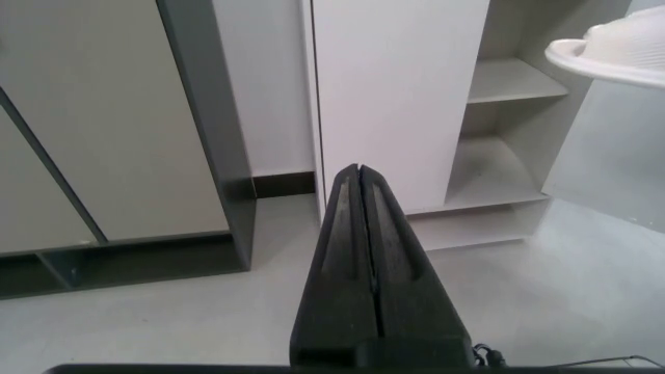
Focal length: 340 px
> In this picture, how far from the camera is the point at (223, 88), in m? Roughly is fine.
0.68 meters.
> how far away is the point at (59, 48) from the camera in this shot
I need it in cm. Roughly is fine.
43 centimeters.
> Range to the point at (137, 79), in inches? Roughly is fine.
18 inches.
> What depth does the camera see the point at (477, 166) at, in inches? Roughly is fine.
31 inches.
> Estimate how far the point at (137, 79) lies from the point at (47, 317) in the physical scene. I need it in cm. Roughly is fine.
56 centimeters.
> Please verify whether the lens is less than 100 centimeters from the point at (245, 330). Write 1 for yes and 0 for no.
1
